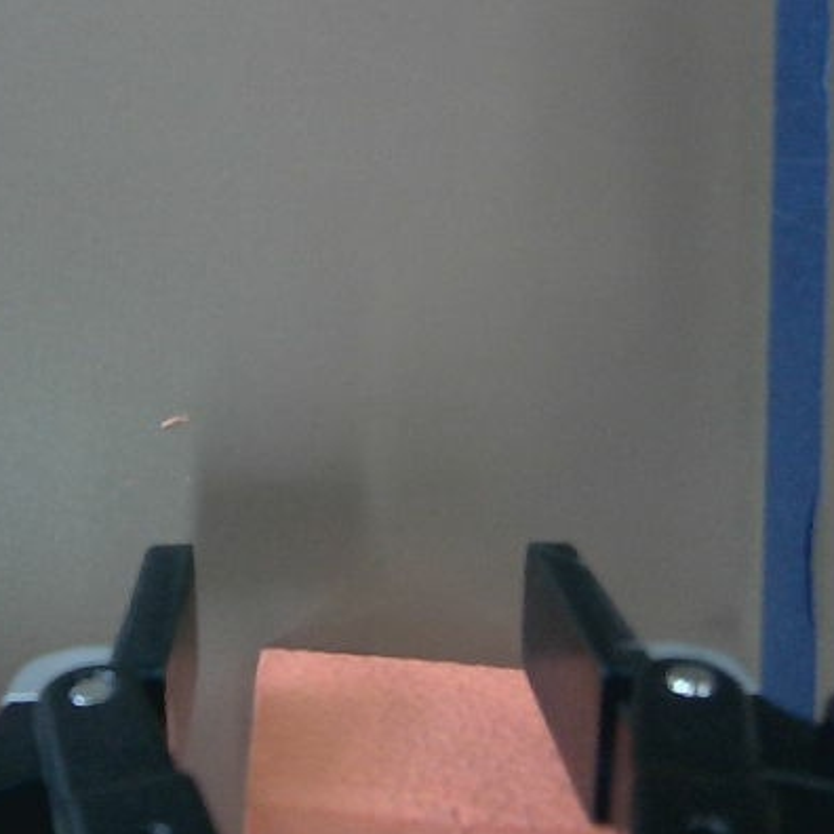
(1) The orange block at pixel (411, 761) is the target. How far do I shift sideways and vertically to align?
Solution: right 0.5 cm, then down 0.8 cm
